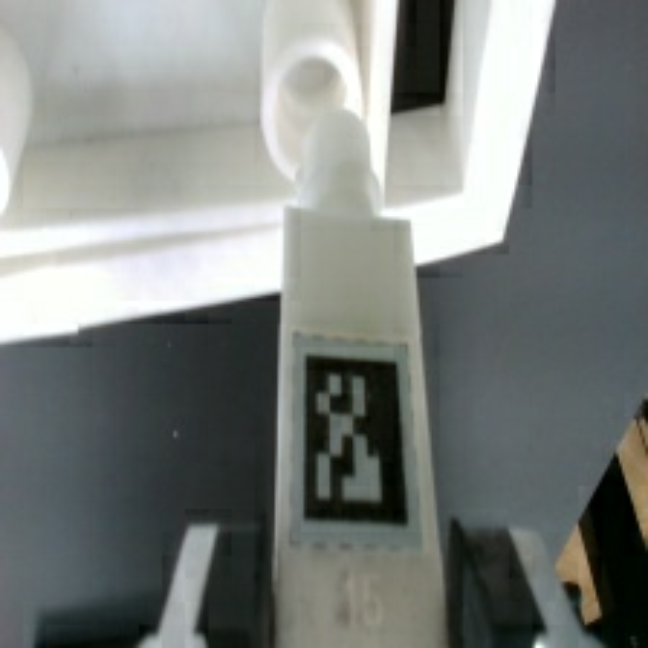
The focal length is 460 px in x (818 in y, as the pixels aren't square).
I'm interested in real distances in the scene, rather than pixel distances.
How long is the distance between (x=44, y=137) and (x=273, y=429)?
161 millimetres

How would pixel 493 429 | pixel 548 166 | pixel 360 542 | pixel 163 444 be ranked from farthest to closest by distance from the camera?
pixel 493 429 > pixel 163 444 > pixel 548 166 > pixel 360 542

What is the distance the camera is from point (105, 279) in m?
0.174

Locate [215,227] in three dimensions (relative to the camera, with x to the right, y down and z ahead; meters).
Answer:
(-0.042, -0.019, 0.168)

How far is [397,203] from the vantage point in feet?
0.568

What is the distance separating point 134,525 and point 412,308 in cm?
30.3

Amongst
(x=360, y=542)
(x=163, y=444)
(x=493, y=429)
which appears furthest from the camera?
(x=493, y=429)

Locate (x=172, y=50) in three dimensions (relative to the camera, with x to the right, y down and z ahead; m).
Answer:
(-0.056, -0.054, 0.164)

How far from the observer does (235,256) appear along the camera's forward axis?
0.175m

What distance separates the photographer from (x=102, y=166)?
17.2 centimetres

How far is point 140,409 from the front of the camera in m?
0.270

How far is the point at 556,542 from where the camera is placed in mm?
430

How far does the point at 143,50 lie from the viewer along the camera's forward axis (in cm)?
16.3

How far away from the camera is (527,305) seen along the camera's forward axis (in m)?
0.259

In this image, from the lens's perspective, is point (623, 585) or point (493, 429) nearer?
point (493, 429)

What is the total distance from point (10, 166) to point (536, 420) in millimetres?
309

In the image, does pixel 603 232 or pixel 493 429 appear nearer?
pixel 603 232

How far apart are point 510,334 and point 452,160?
11.7cm

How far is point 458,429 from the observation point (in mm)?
315

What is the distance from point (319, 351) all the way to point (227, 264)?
4.07 inches

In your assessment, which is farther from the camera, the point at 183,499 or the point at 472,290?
the point at 183,499

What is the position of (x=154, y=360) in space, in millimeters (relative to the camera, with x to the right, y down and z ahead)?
(-95, 13, 250)

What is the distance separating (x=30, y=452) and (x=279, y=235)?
0.669 feet
